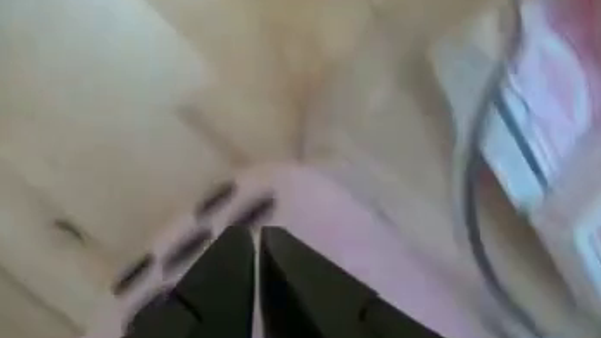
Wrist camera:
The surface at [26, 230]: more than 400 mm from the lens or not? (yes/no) no
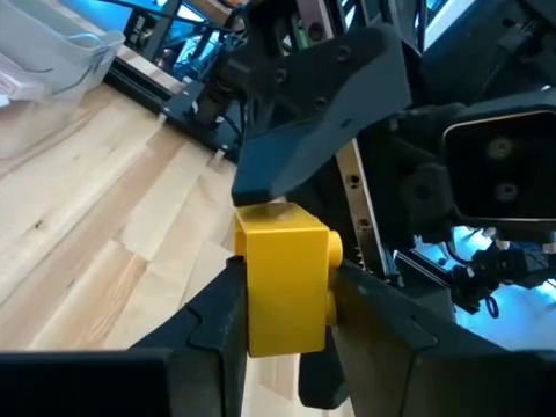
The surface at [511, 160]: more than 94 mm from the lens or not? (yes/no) yes
